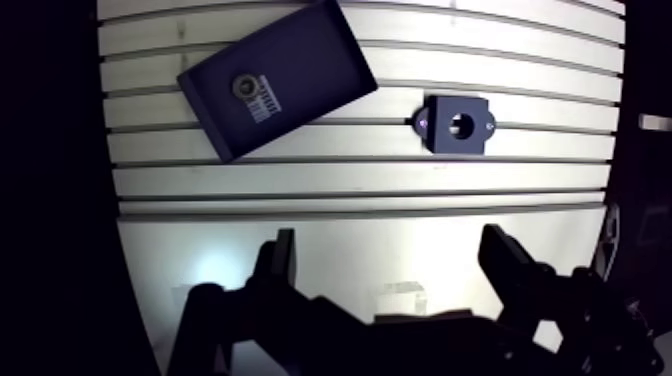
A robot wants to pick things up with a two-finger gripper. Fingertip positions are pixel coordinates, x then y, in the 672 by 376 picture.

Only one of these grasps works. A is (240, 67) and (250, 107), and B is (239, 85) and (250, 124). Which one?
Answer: A

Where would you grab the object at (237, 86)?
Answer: [[237, 66], [256, 107]]

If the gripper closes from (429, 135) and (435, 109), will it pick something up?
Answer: No

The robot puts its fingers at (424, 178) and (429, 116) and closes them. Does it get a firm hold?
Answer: No

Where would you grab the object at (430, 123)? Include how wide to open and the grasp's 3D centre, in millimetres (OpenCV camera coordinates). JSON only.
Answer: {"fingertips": [[429, 156], [436, 89]], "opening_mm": 89, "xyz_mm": [146, -90, 480]}

